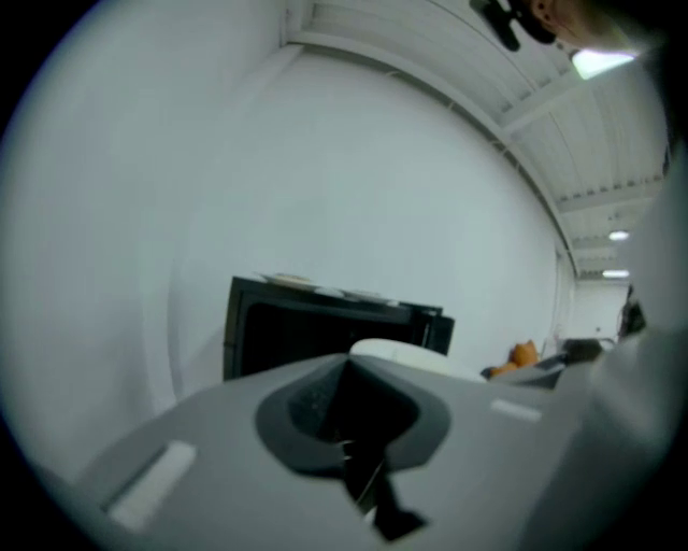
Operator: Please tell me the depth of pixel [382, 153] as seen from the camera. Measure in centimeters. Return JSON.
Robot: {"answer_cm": 64.3}
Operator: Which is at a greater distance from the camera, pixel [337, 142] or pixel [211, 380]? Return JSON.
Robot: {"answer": "pixel [337, 142]"}
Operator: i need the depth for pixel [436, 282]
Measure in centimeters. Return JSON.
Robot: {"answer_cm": 69.3}
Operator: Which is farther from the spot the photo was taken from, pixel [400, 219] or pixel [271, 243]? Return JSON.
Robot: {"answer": "pixel [400, 219]"}
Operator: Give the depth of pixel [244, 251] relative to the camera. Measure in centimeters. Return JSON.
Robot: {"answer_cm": 50.2}
